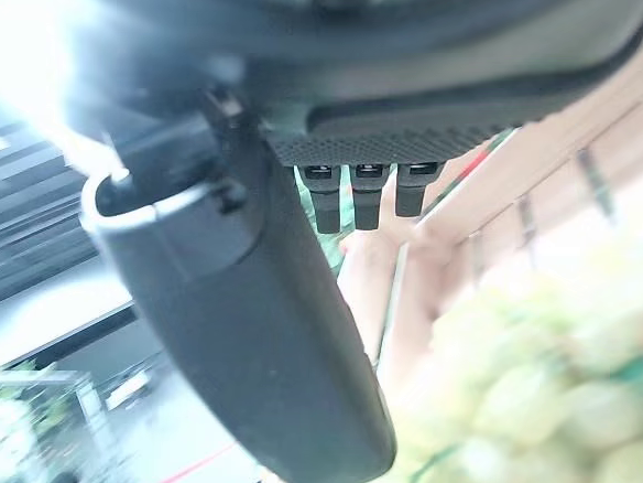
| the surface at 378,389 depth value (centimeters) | 8 |
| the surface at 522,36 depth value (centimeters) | 4 |
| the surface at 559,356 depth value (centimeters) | 15 |
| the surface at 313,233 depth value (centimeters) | 7 |
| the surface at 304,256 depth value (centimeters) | 6 |
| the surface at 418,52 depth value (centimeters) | 4 |
